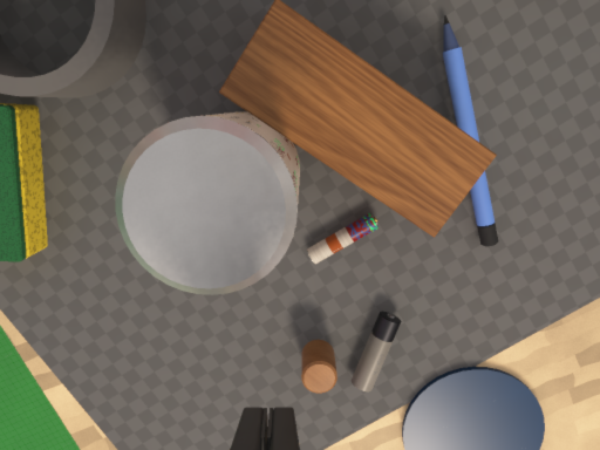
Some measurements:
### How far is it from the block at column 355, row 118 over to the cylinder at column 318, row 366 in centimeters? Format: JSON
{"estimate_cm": 14.7}

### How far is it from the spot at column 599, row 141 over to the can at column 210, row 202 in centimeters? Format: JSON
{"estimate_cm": 23.8}

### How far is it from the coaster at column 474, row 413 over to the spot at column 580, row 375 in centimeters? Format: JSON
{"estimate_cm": 7.3}

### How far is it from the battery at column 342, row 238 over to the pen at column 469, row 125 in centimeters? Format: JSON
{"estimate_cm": 9.5}

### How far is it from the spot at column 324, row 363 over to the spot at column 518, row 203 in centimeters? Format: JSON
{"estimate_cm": 15.0}

